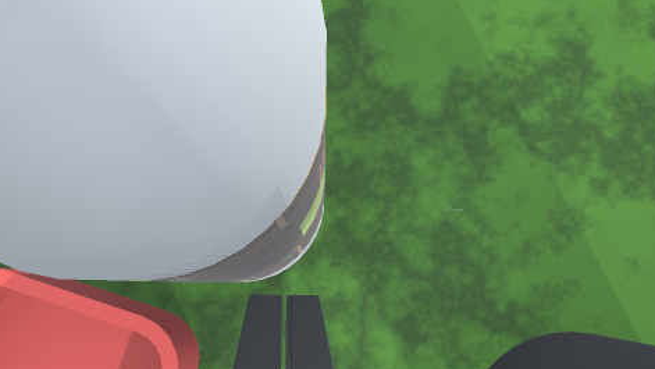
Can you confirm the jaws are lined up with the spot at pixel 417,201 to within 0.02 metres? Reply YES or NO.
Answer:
NO
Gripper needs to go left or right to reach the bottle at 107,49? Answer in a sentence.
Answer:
To grasp the bottle at 107,49, the jaws have to slide left.
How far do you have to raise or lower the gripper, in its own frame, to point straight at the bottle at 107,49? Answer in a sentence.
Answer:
In the gripper frame, the vertical correction needed to align with the bottle at 107,49 is 0.059 metres up.
